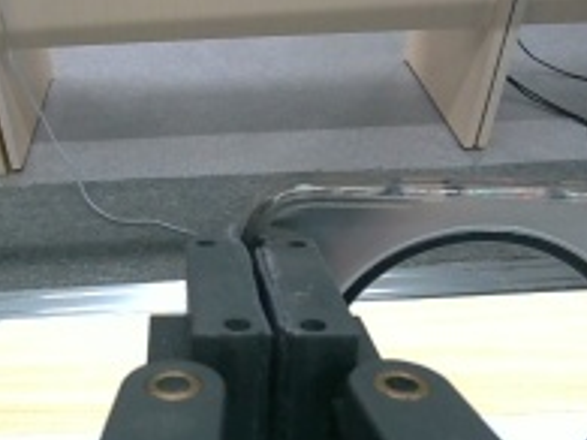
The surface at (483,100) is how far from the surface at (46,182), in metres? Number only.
1.11
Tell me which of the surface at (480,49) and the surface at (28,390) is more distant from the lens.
surface at (480,49)
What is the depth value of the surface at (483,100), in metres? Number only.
1.70
